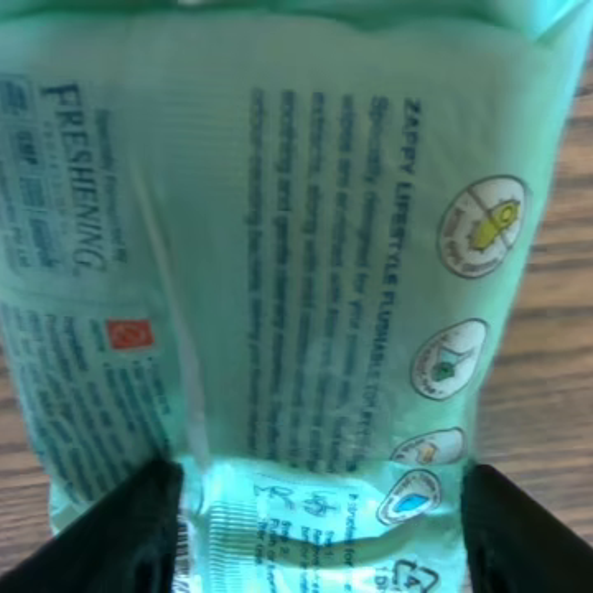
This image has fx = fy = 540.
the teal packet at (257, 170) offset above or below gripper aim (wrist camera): Up by 5.7 centimetres.
